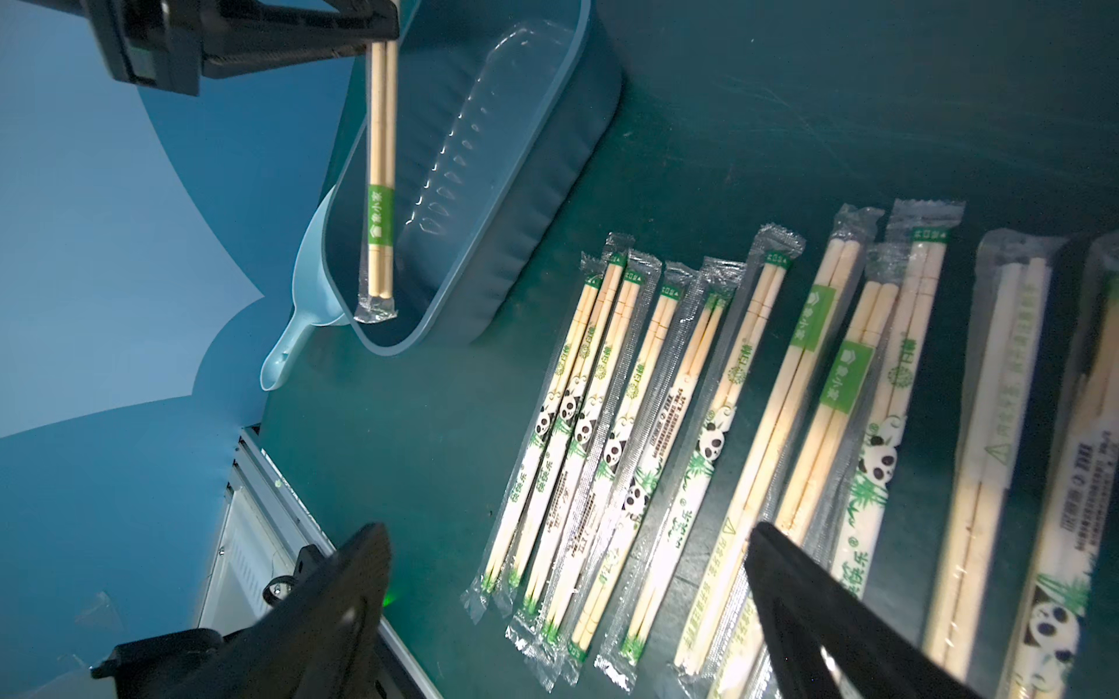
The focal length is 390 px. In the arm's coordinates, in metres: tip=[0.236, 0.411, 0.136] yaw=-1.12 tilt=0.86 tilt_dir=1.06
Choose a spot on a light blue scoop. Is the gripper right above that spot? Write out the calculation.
Light blue scoop: pixel (312, 295)
Going straight down, the gripper lands at: (696, 491)
Offset right in the image ≈ -0.366 m
Offset up in the image ≈ 0.148 m
Image right, in the arm's axes = (cos(yaw), sin(yaw)) = (cos(-1.12), sin(-1.12)) = (0.436, -0.900)
Image up, in the arm's axes = (-sin(yaw), cos(yaw)) = (0.900, 0.436)
Move = offset right × image right + offset up × image up = -0.366 × (0.436, -0.900) + 0.148 × (0.900, 0.436) = (-0.026, 0.394) m
New position = tip + move = (0.236, 0.411) + (-0.026, 0.394) = (0.210, 0.805) m
Distance to move = √((-0.026)² + 0.394²) = 0.395 m
Lined up (within 0.02 m)? 0.395 ≥ 0.02, so no
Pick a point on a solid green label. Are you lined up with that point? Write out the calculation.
Solid green label: pixel (822, 295)
Going straight down, the gripper lands at: (696, 491)
Offset right in the image ≈ 0.061 m
Offset up in the image ≈ 0.083 m
Image right, in the arm's axes = (cos(yaw), sin(yaw)) = (cos(-1.12), sin(-1.12)) = (0.436, -0.900)
Image up, in the arm's axes = (-sin(yaw), cos(yaw)) = (0.900, 0.436)
Move = offset right × image right + offset up × image up = 0.061 × (0.436, -0.900) + 0.083 × (0.900, 0.436) = (0.101, -0.019) m
New position = tip + move = (0.236, 0.411) + (0.101, -0.019) = (0.337, 0.392) m
Distance to move = √(0.101² + (-0.019)²) = 0.103 m
Lined up (within 0.02 m)? 0.103 ≥ 0.02, so no
